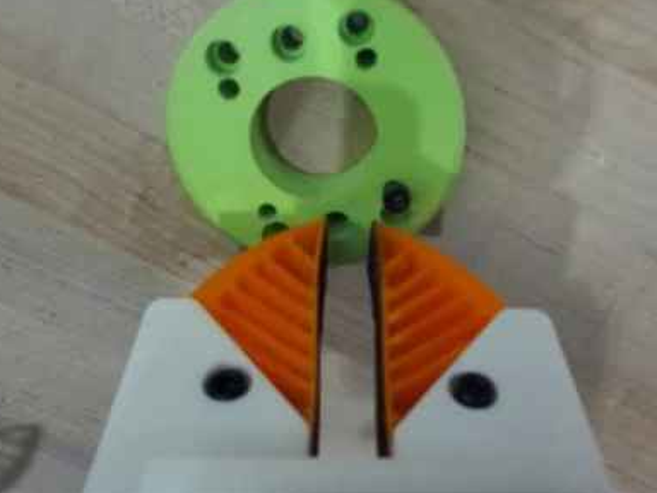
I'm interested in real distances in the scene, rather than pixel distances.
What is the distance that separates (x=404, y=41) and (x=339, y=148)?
0.04m

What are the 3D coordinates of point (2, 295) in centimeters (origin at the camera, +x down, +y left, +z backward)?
(1.9, 12.5, -24.2)

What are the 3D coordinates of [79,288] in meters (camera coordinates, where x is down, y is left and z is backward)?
(0.016, 0.094, -0.238)

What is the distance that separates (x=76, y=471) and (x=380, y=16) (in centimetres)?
23.7

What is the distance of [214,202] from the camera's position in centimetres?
21.1

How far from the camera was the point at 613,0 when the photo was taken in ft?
0.59

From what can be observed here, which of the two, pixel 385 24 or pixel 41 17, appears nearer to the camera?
pixel 385 24

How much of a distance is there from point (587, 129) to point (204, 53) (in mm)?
122

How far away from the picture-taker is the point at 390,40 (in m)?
0.17

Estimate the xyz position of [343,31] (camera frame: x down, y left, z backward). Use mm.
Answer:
(-60, -4, -172)

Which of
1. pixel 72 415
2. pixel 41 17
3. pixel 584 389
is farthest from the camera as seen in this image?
pixel 72 415

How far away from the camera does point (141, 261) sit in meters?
0.23

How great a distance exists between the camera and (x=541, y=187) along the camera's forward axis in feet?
0.68

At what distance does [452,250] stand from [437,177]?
34 mm

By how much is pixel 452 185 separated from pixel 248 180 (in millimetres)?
67

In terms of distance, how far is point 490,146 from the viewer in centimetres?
20.3

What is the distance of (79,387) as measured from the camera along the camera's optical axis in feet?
0.86

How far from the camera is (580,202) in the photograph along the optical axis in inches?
8.28

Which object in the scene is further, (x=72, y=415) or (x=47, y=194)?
(x=72, y=415)

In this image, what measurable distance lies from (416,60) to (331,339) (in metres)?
0.11

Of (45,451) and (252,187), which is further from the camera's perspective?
(45,451)

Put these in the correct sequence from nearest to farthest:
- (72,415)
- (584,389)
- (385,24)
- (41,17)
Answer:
(385,24)
(41,17)
(584,389)
(72,415)

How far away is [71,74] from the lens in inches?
7.89
